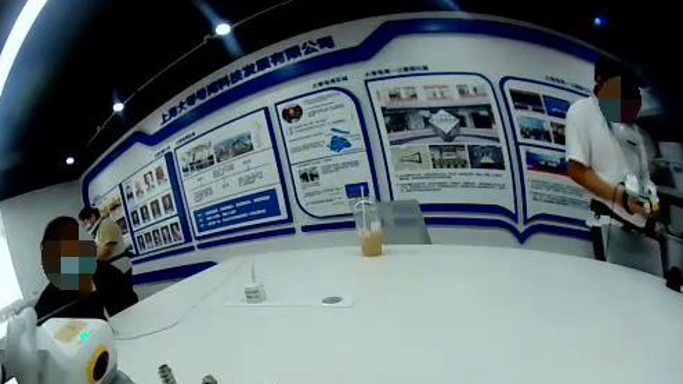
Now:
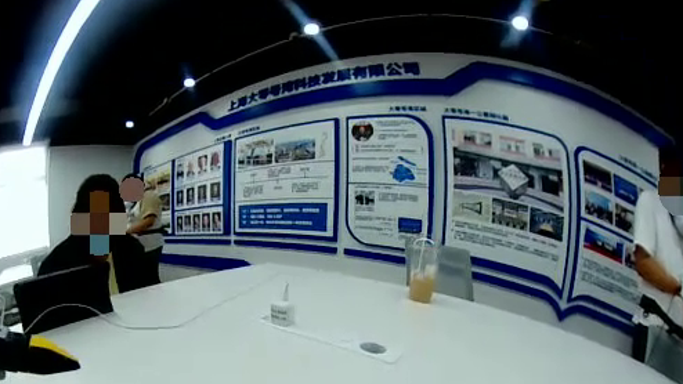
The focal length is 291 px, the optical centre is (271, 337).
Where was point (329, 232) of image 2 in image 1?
[284, 215]
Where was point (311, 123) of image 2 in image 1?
[243, 117]
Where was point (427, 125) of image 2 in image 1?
[352, 92]
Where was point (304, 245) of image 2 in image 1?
[264, 232]
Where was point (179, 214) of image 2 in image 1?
[138, 234]
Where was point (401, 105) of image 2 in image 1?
[323, 80]
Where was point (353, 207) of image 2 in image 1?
[300, 186]
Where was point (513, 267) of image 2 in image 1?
[464, 204]
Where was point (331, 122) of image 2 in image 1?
[260, 111]
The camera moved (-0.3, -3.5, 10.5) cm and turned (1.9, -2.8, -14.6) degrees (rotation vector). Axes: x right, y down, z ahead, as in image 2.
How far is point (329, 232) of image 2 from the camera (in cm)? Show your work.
In image 1: (284, 215)
Lens distortion: too large to triangulate
Estimated depth ≈ 225.0 cm
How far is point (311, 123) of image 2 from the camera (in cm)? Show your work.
In image 1: (243, 117)
Lens distortion: too large to triangulate
Estimated depth ≈ 195.0 cm
